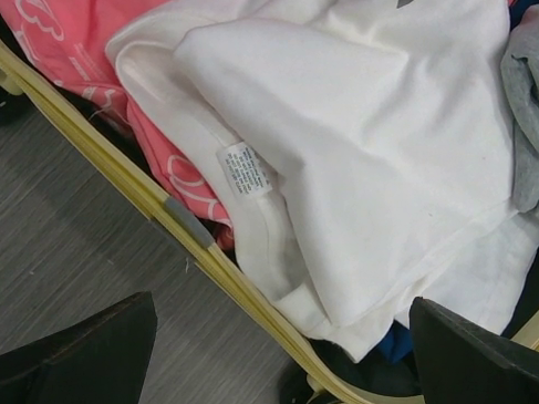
<question>Suppose the right side of the image were blacked out. Would the part of the pink garment at <62, 26> be hidden?</question>
<answer>no</answer>
<question>For someone being photographed and looking back at this camera, is the pink garment at <62, 26> on their left or right?</question>
<answer>right</answer>
<question>In a per-half count of items, which half's total, left or right, does the white garment at <368, 102> add to?</question>
<answer>right</answer>
